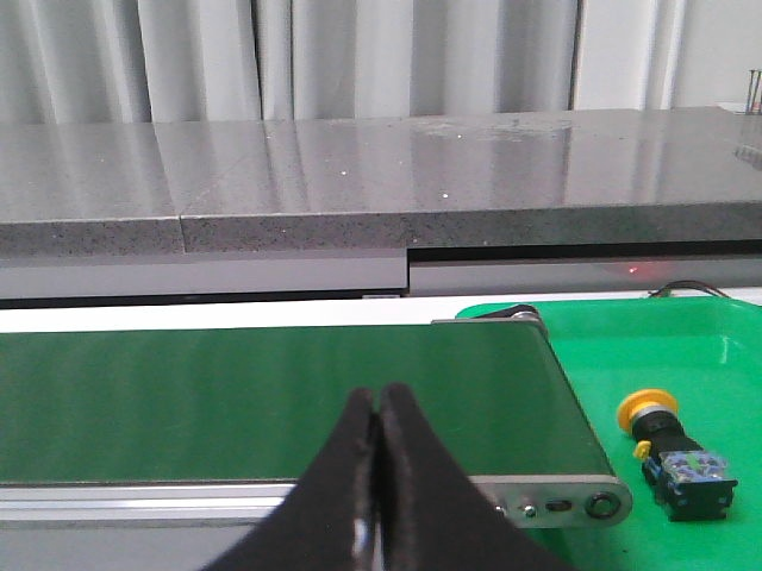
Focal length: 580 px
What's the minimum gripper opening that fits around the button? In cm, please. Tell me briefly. Probably around 3.6 cm.
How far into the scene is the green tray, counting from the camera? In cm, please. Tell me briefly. Estimated at 50.3 cm.
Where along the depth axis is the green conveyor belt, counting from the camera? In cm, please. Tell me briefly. Depth: 33.8 cm.
